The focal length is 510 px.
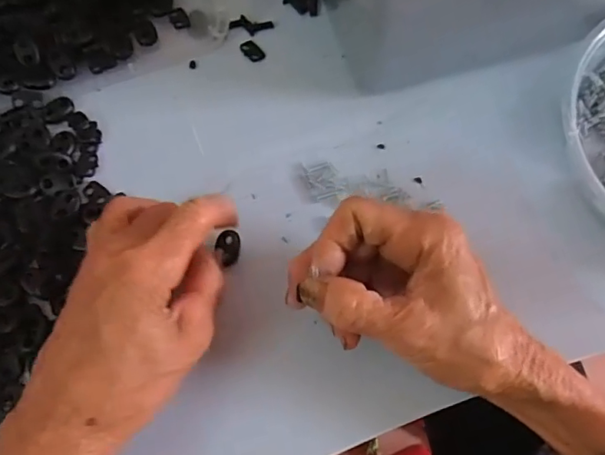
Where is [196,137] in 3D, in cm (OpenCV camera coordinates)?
(-7.0, -6.0, 34.2)

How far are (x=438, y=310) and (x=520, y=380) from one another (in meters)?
0.051

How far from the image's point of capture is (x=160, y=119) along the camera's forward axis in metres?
0.345

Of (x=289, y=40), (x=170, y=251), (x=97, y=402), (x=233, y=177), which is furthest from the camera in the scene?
(x=289, y=40)

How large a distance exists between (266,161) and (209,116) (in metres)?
0.051

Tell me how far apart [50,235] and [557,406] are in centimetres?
28.7

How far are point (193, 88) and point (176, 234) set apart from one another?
0.501 ft

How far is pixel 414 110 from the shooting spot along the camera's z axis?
346 mm

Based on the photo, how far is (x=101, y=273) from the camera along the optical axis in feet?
0.739

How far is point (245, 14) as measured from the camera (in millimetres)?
372

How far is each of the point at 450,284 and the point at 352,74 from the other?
0.591 feet

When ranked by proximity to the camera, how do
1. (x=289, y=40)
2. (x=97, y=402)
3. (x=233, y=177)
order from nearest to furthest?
1. (x=97, y=402)
2. (x=233, y=177)
3. (x=289, y=40)

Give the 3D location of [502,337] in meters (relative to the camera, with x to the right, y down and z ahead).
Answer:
(0.092, 0.050, 0.237)

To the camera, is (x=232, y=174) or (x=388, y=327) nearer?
(x=388, y=327)

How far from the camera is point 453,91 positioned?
1.130ft

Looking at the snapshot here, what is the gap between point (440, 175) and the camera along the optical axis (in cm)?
33.2

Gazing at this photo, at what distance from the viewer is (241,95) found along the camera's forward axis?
35.3 cm

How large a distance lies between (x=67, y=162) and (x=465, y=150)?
25.5 cm

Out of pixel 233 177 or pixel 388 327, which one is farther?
pixel 233 177

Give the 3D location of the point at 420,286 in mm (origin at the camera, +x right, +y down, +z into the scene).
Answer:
(56, 28, 242)

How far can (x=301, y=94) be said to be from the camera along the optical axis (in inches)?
13.88

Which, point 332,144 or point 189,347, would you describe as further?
point 332,144

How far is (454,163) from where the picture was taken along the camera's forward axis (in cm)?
33.4
